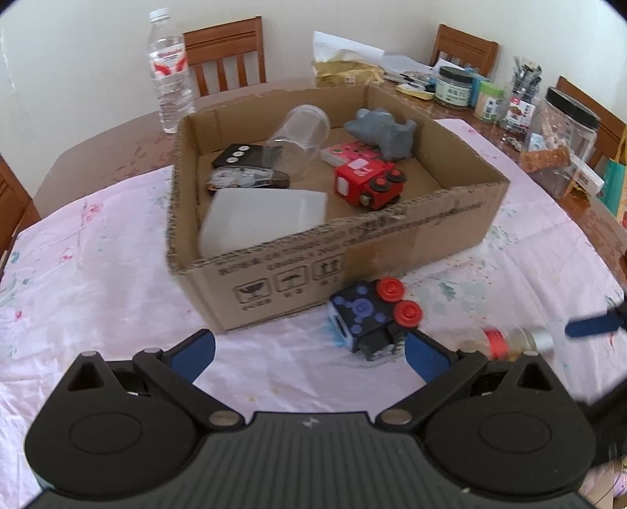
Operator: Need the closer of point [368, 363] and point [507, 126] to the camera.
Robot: point [368, 363]
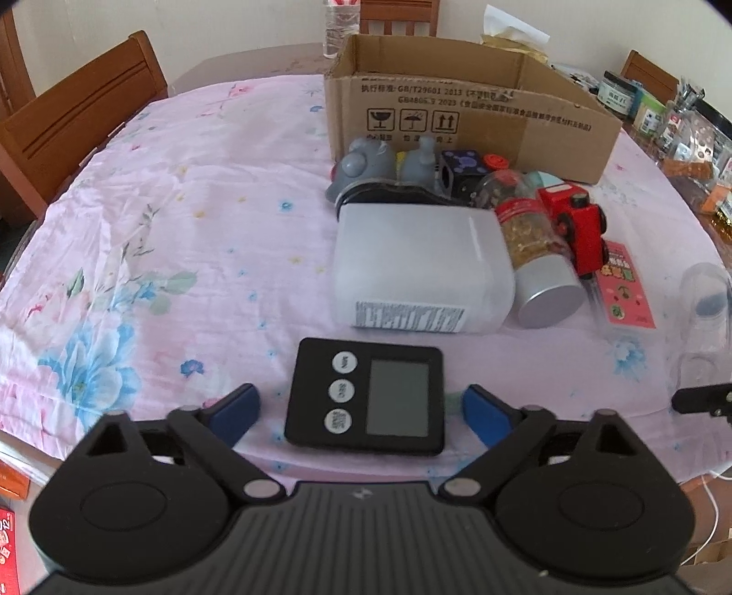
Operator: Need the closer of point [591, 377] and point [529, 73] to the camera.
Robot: point [591, 377]
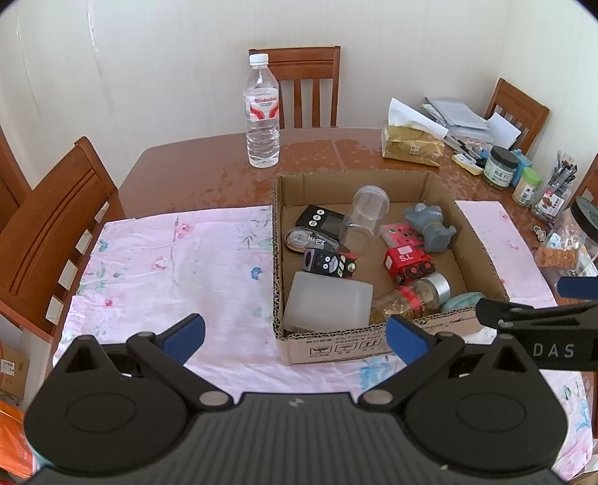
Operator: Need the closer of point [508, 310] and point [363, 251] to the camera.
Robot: point [508, 310]
